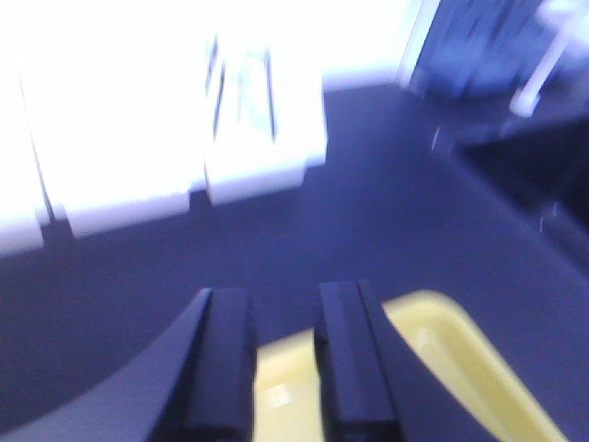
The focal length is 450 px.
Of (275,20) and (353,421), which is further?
(275,20)

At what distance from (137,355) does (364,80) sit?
23.90 inches

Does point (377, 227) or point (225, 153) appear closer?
point (225, 153)

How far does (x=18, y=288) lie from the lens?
0.431 m

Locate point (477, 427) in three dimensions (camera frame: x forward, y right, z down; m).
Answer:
(0.068, 0.028, 0.033)

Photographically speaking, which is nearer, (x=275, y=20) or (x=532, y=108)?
(x=275, y=20)

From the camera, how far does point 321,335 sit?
97mm

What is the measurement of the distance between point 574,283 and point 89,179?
1.828ft

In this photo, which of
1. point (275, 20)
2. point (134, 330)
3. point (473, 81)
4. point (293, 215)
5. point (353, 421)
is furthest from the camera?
point (473, 81)

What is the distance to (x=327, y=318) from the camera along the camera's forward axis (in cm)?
9.8

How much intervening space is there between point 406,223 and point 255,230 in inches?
7.66

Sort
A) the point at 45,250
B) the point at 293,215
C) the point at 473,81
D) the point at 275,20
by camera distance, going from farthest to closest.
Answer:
the point at 473,81
the point at 275,20
the point at 293,215
the point at 45,250

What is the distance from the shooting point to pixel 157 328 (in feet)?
1.393

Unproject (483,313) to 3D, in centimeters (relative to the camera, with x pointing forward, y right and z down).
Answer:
(49.3, 21.3, 11.9)

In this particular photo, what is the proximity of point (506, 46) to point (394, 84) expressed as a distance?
0.255 metres

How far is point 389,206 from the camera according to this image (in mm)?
595

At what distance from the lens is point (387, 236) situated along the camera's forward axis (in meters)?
0.556

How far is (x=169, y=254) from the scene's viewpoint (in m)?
0.486

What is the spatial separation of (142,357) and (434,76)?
0.841 metres

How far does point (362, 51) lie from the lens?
803 mm

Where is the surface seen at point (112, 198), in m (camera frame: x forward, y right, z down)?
(0.498, -0.188, -0.005)

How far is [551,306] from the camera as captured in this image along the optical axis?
513 millimetres

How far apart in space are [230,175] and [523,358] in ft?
1.221
